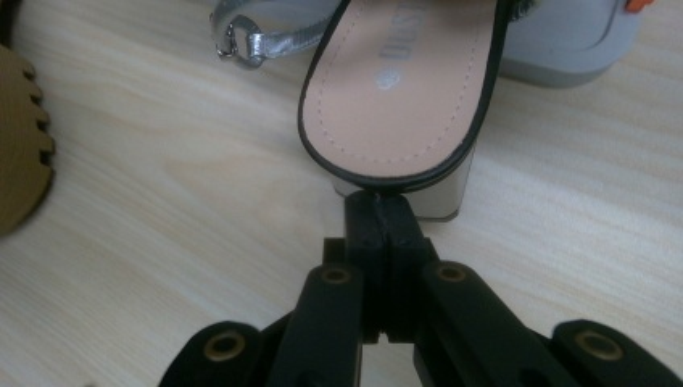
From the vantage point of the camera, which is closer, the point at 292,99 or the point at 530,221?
the point at 530,221

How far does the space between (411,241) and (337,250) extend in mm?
19

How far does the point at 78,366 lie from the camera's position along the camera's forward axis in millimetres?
174

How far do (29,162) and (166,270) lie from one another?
9.1 centimetres

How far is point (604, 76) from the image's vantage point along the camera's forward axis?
5.78 inches

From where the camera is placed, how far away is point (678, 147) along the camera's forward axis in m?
0.14

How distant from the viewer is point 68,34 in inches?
8.15

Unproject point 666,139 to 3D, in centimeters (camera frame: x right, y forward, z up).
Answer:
(12.9, 13.9, 2.2)

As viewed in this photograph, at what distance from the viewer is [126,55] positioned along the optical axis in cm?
19.7

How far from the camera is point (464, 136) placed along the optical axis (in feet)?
0.26

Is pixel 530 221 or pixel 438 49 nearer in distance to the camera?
pixel 438 49

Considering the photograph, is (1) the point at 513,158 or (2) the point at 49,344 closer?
(1) the point at 513,158

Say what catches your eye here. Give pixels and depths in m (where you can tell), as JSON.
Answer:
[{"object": "block-heeled sandal", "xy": [403, 97], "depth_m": 0.086}, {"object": "silver buckle strap", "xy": [250, 42]}]

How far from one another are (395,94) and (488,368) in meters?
0.06

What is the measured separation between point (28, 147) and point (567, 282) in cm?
26.1

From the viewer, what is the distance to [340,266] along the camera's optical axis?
73 mm

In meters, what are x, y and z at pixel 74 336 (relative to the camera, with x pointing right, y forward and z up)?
(-0.135, 0.177, -0.073)

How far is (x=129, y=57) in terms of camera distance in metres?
0.20
